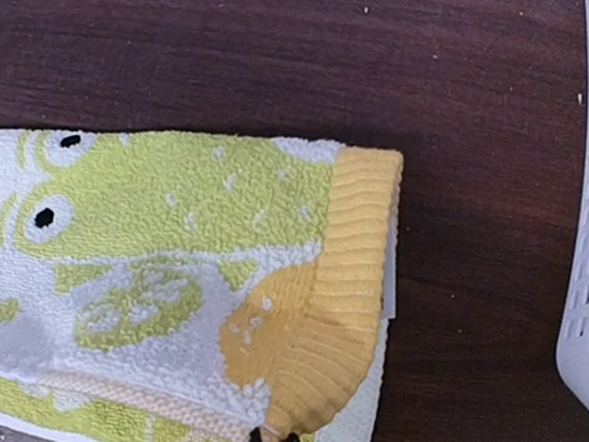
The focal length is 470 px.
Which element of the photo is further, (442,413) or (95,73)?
(95,73)

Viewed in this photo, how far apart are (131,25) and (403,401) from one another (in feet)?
0.66

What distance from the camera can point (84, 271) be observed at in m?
0.16

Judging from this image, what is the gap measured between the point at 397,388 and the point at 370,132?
9.8cm

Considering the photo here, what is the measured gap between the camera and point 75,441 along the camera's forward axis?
0.15 metres

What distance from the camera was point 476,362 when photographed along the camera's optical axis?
160 millimetres

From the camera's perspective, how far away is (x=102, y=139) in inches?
6.92

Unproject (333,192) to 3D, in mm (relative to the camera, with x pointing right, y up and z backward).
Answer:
(13, 9, -153)

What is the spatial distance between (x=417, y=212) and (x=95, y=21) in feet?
0.57

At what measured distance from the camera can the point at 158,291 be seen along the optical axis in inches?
5.91

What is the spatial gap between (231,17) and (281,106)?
5.2 centimetres

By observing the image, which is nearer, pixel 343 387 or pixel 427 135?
pixel 343 387

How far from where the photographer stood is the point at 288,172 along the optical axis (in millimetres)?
159

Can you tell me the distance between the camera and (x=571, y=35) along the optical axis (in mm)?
189

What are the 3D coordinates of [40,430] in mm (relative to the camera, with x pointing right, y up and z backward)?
(-100, -85, -155)

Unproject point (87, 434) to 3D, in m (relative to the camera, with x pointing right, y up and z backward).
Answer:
(-0.077, -0.082, -0.153)

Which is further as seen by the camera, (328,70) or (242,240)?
(328,70)

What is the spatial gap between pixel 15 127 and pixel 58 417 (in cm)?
13.2

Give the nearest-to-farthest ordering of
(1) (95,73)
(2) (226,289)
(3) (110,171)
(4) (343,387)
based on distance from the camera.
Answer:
1. (4) (343,387)
2. (2) (226,289)
3. (3) (110,171)
4. (1) (95,73)

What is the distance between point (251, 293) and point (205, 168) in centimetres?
4.9

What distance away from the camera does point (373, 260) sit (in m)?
0.14

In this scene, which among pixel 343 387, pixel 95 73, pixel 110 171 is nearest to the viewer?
pixel 343 387

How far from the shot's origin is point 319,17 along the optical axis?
194mm
